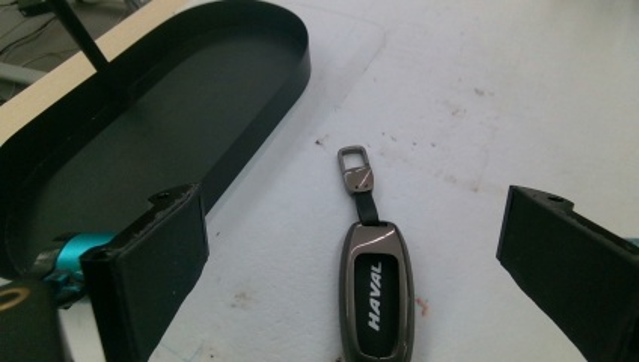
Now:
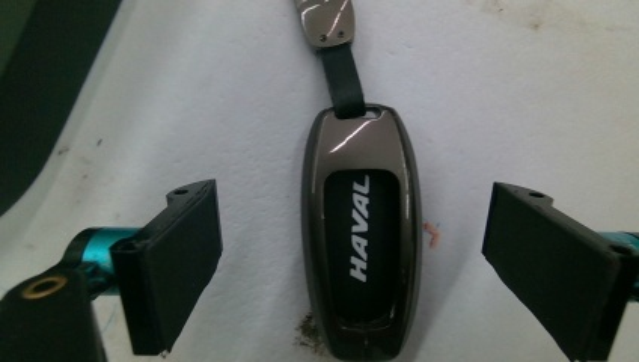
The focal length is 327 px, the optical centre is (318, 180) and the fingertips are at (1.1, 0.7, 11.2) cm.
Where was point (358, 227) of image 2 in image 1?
[374, 293]
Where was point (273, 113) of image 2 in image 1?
[324, 226]
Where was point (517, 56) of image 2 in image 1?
[467, 205]
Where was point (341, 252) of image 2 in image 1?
[363, 308]
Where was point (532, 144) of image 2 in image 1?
[483, 253]
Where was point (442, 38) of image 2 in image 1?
[423, 192]
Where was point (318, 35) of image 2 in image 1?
[354, 185]
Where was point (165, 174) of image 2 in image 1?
[253, 255]
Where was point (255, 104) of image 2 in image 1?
[314, 220]
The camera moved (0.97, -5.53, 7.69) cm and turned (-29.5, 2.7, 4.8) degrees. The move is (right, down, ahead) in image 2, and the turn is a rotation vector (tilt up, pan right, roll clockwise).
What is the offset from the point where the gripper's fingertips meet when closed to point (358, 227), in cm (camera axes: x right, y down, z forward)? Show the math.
Match in image 1: (374, 293)
Lens distortion: small
Without the rotation = (374, 293) rotated by (29.5, -2.7, -4.8) degrees = (358, 116)
Shift in y = 116 - 227 = -111 px
Pixels from centre = 116 - 180 = -64 px
Depth = (focal length × move down - pixels from centre × move ahead) / shift = (327 × (-5.53) - (-64) × 7.69) / (-111) = (-1808.31 - (-492.16)) / (-111) = -1316.15 / (-111) = 11.9 cm
Right of the camera = (x - centre x) × depth / focal length = (358 - 318) × 11.9 / 327 = 1.5 cm
Down from the camera = (y - centre y) × depth / focal length = (227 - 180) × 11.9 / 327 = 1.7 cm
From the fingertips = (right, down, depth) - fingertips = (1.5, 1.7, 11.9) - (1.1, 0.7, 11.2) = (0.4, 1.0, 0.7) cm
Would closing now pinch that exact spot? maybe
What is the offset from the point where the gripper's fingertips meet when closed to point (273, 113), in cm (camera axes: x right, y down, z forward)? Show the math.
Match in image 1: (324, 226)
Lens distortion: small
Without the rotation = (324, 226) rotated by (29.5, -2.7, -4.8) degrees = (305, 51)
Shift in y = 51 - 113 = -62 px
Pixels from centre = 51 - 180 = -129 px
Depth = (focal length × move down - pixels from centre × move ahead) / shift = (327 × (-5.53) - (-129) × 7.69) / (-62) = (-1808.31 - (-992.01)) / (-62) = -816.3 / (-62) = 13.2 cm
Right of the camera = (x - centre x) × depth / focal length = (273 - 318) × 13.2 / 327 = -1.8 cm
Down from the camera = (y - centre y) × depth / focal length = (113 - 180) × 13.2 / 327 = -2.7 cm
From the fingertips = (right, down, depth) - fingertips = (-1.8, -2.7, 13.2) - (1.1, 0.7, 11.2) = (-2.9, -3.4, 2.0) cm
Would closing now pinch that exact spot? no
